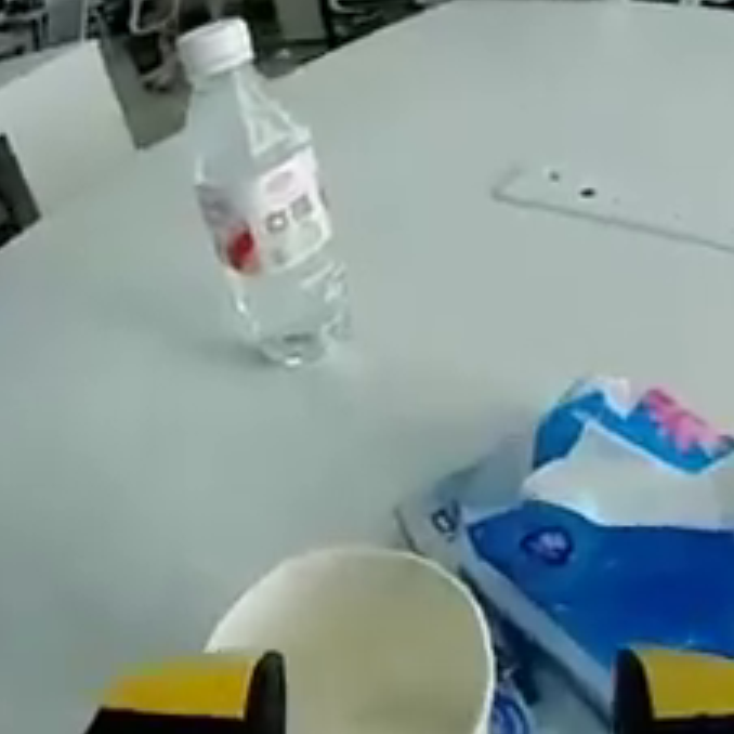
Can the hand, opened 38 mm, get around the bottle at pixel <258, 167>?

no

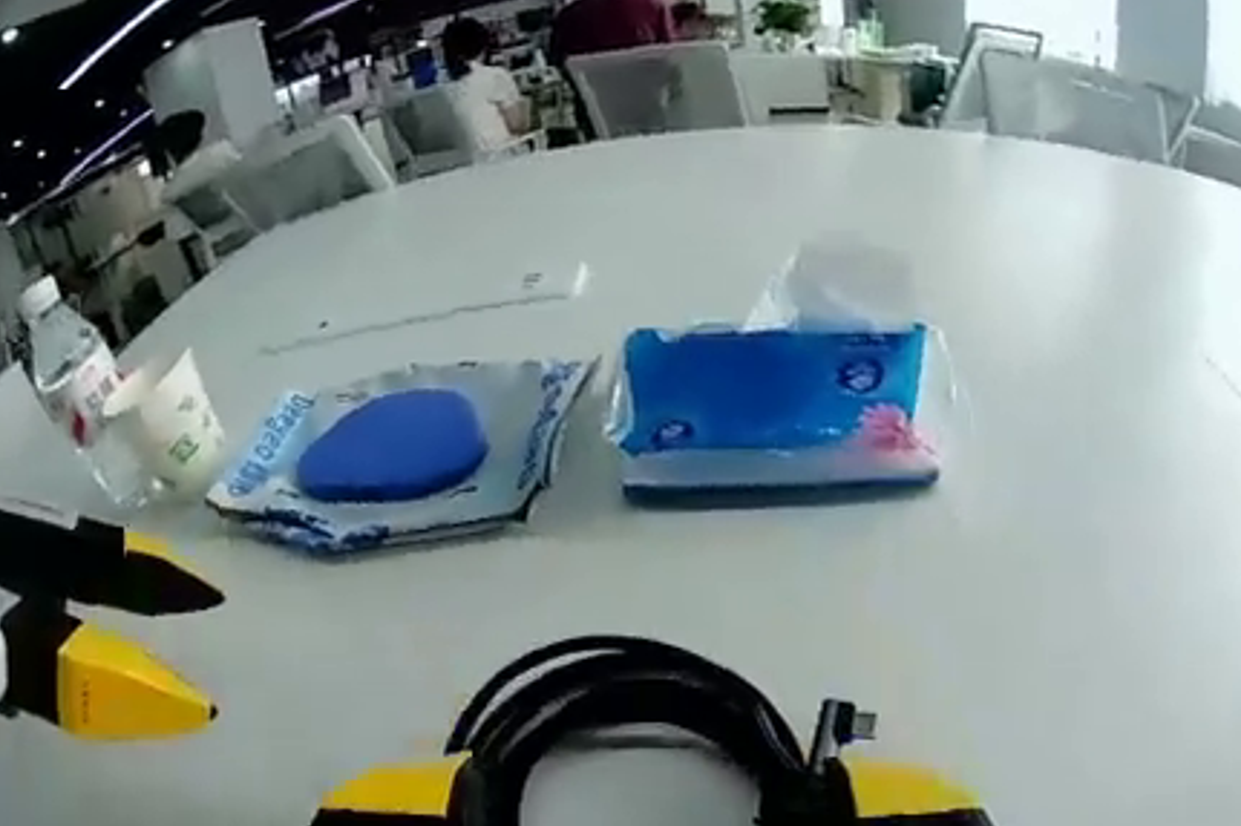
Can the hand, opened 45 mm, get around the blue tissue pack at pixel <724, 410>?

no

